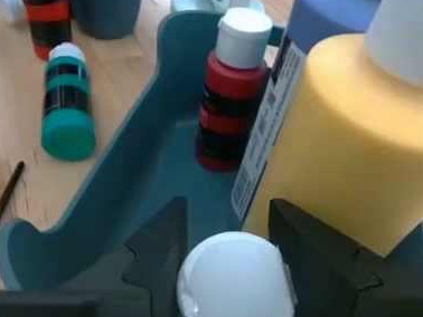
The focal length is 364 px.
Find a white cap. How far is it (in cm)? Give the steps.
Position in the image: (229, 286)
Opposite edges: (178, 300), (294, 300)
Size in the image = 294 - 178 = 116 px
True size ≈ 2.6 cm
Depth = focal length · true size / size in the image = 364 · 2.6 / 116 = 8.2 cm
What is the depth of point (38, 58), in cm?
31.1
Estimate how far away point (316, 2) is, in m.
0.118
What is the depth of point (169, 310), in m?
0.076
